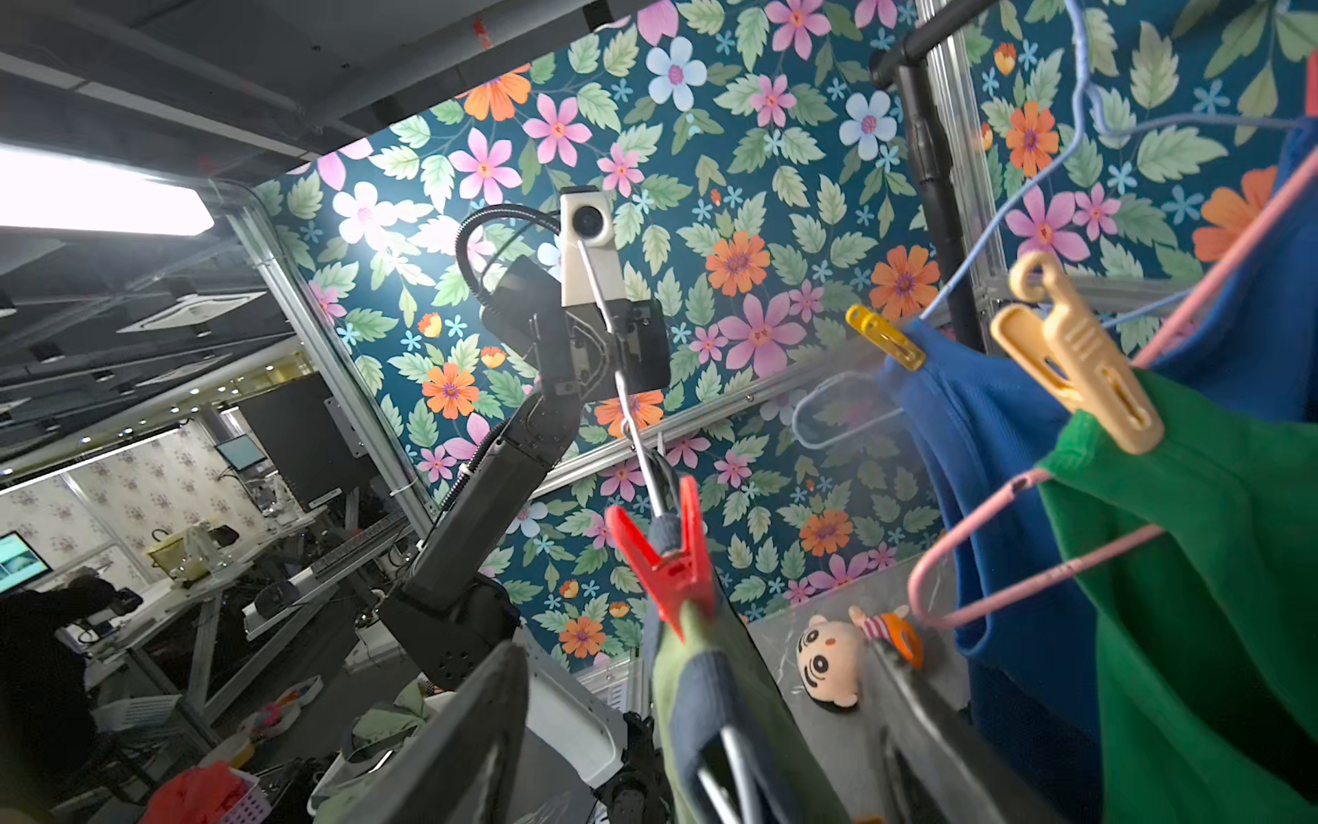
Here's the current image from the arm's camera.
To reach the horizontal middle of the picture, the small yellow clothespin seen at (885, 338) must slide left.
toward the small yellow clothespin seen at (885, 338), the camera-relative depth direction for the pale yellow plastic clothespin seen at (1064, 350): farther
